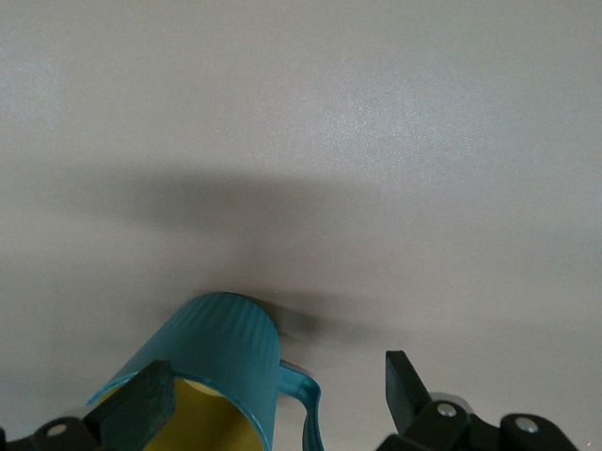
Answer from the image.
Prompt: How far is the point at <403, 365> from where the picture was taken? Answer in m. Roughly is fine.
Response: 0.13

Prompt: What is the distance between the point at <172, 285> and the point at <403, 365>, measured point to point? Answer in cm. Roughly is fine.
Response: 15

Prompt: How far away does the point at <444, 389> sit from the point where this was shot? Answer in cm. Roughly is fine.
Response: 23

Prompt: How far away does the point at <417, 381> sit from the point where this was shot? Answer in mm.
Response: 122

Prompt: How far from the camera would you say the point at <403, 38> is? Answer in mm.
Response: 199

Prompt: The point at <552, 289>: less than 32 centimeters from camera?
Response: yes

